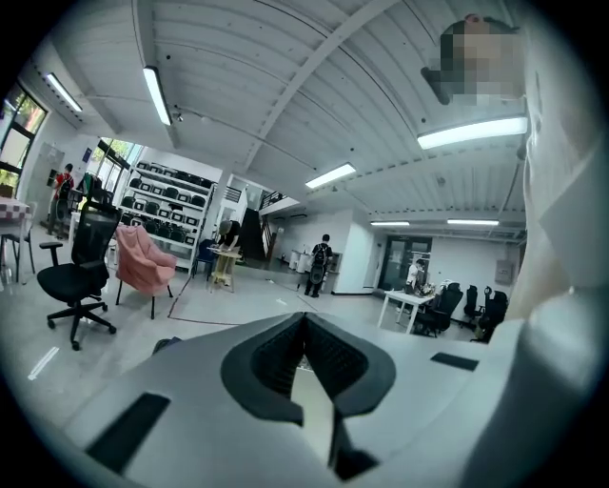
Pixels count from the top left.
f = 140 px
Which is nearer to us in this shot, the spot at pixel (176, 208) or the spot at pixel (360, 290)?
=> The spot at pixel (176, 208).
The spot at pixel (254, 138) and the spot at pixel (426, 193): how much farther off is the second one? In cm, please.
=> Approx. 47 cm.
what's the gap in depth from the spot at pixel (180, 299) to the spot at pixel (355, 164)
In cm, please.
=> Approx. 85 cm.
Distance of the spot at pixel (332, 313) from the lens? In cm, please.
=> Approx. 279 cm.
